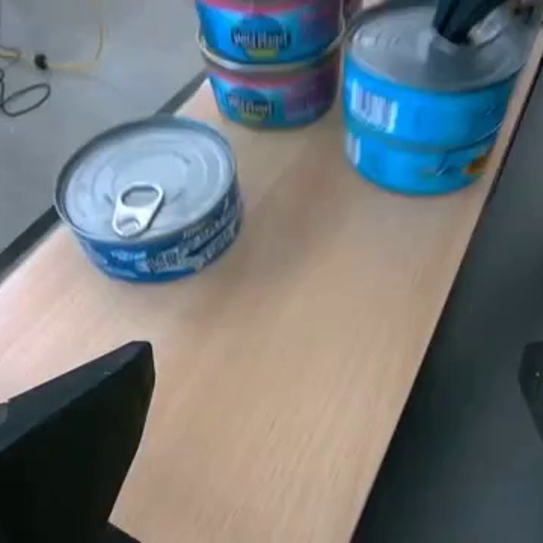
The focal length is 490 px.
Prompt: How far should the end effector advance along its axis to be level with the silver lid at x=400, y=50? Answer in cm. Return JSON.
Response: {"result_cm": 15.4}

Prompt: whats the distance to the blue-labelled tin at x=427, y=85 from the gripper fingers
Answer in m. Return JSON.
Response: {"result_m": 0.154}

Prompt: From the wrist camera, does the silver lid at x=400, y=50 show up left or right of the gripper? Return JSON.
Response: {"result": "right"}

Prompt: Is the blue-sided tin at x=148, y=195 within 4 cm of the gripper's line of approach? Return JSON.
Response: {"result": false}

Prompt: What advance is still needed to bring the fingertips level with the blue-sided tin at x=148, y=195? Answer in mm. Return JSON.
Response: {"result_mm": 129}

